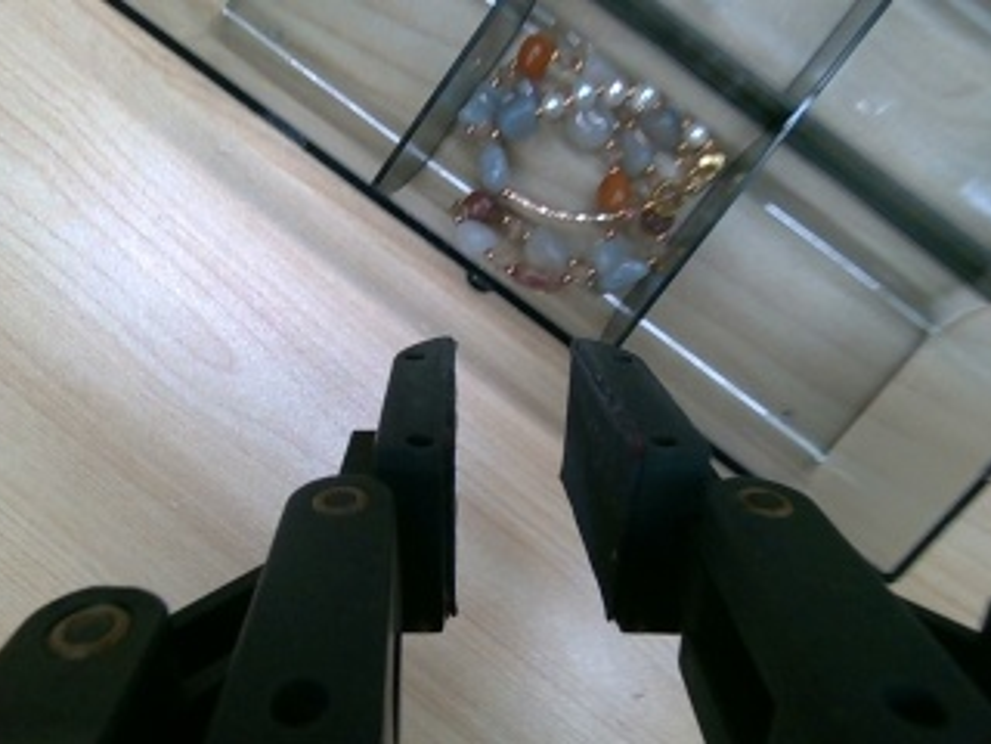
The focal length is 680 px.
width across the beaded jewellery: 56 millimetres
